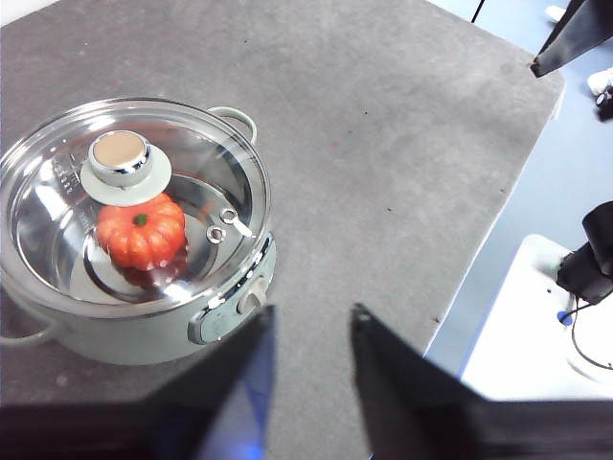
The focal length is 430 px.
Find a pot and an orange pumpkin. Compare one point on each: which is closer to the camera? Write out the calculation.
Pot: pixel (134, 316), depth ≈ 33.6 cm
Orange pumpkin: pixel (141, 232), depth ≈ 41.3 cm
Compare the depths: 33.6 < 41.3
Closer: pot
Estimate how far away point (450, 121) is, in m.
0.701
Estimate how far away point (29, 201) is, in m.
0.390
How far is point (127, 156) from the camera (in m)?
0.347
